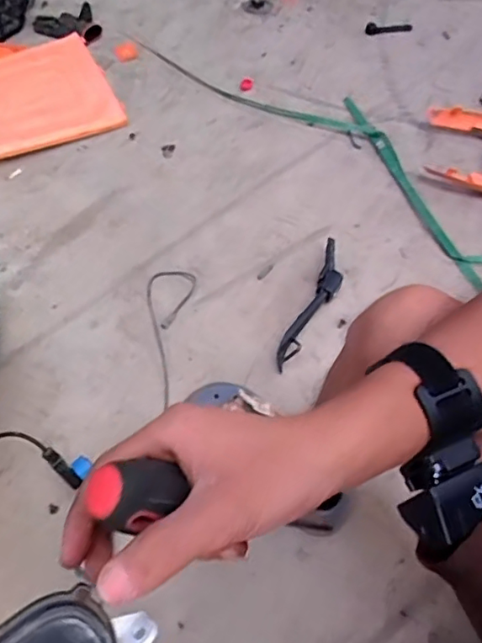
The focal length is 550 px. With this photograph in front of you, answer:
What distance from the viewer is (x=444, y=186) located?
1.147m

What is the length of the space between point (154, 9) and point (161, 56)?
150 mm

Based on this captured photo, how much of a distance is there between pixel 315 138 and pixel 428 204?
29.8 cm

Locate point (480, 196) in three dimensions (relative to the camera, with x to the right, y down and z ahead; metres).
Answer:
(0.500, -0.261, 1.142)

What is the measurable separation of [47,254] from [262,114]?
61.6 cm

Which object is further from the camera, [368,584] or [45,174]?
[45,174]

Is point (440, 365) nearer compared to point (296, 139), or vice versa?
point (440, 365)

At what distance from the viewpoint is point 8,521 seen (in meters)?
0.758

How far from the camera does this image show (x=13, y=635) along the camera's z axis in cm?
21.7

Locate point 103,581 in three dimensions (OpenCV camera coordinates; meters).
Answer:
(-0.056, 0.105, 0.221)

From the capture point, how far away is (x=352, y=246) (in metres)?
1.046

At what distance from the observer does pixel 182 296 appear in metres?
0.978

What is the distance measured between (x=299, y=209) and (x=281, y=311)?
0.859 feet

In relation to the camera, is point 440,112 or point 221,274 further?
point 440,112

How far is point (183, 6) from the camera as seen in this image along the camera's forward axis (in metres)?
1.520

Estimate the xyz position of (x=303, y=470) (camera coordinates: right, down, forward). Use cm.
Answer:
(2.9, 7.0, 25.8)

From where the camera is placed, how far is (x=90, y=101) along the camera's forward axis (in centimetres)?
124.5

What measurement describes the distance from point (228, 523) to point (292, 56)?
141.4 cm

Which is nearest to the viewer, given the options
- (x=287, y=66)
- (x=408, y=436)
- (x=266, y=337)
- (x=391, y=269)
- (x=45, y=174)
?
(x=408, y=436)

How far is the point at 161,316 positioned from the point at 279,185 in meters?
0.408

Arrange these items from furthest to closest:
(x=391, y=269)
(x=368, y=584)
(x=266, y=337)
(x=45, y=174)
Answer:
1. (x=45, y=174)
2. (x=391, y=269)
3. (x=266, y=337)
4. (x=368, y=584)

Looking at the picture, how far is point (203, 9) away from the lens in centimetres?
155.7

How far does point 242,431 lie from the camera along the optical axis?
0.263 metres
